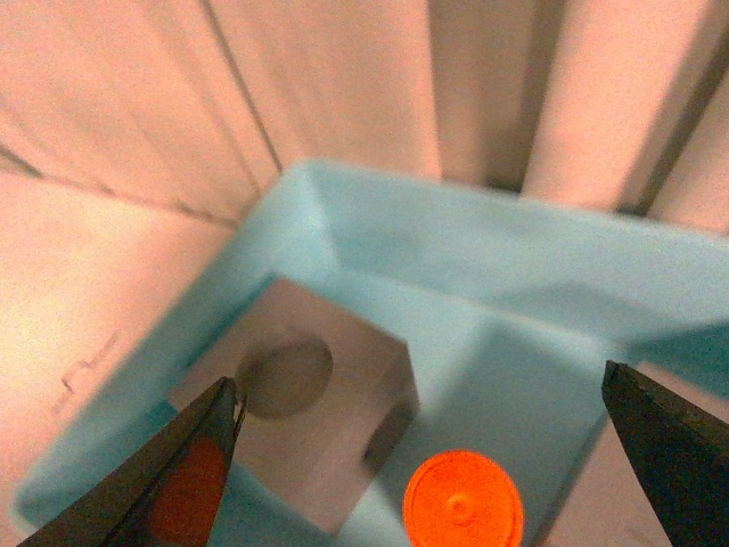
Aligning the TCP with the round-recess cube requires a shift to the left.
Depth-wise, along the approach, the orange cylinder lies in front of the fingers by 3 cm.
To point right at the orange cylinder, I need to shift 3 cm to the right and 9 cm down.
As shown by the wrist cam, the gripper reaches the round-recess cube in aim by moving down.
